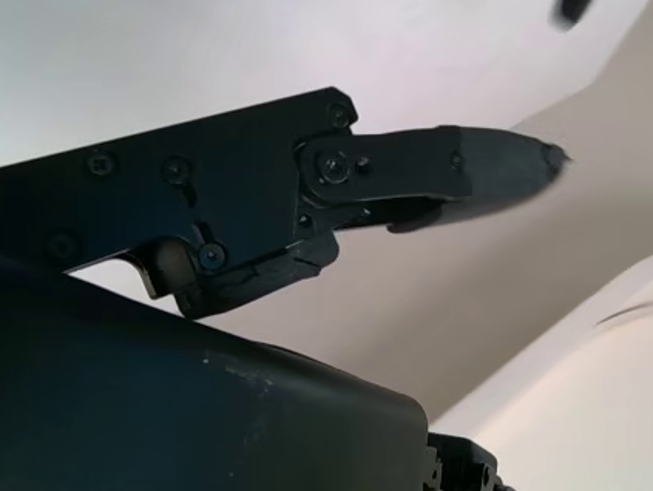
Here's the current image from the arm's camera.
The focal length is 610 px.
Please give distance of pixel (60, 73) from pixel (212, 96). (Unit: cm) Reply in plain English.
I get 10.5cm.
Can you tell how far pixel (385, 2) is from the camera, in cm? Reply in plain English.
I'd say 43.7cm.
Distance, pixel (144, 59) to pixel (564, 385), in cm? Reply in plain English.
They're about 58.1cm apart.
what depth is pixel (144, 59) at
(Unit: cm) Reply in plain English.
I'd estimate 35.5cm.
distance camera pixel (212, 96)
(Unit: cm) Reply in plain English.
41.4cm.
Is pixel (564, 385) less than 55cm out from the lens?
no
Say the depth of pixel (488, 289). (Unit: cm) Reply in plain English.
The camera is 82.9cm from pixel (488, 289).
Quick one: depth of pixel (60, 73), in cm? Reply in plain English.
Roughly 33.1cm from the viewpoint.
